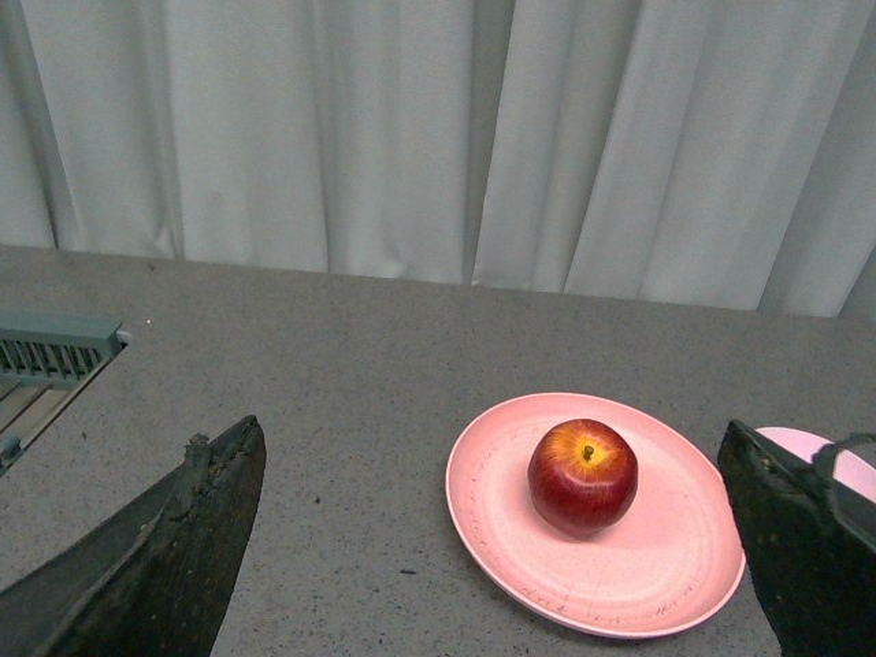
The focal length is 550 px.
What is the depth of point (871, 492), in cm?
43.5
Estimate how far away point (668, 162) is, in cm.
63.1
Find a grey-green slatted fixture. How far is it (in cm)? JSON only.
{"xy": [52, 352], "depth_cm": 61.0}
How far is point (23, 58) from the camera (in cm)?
63.9
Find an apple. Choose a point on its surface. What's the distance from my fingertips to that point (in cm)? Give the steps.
Where the fingertips would meet: at (492, 436), depth ≈ 10.2 cm
Apple: at (582, 472), depth ≈ 37.9 cm
Ahead = object depth − fingertip depth = 37.9 − 10.2 = 27.7 cm
Right of the fingertips ≈ 9.1 cm
Down from the fingertips ≈ 7.6 cm
Straight-line distance = √(ahead² + right² + down²) = √(27.7² + 9.1² + 7.6²) = 30.1 cm
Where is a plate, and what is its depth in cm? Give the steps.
Pixel: (654, 574)
Edge pixels: (455, 445), (736, 586)
Span in pixels = √((736 − 455)² + (586 − 445)²) = 314 px
Actual span ≈ 22.1 cm
Distance from the camera = focal length × actual span / span in pixels = 550 × 22.1 / 314 = 38.7 cm
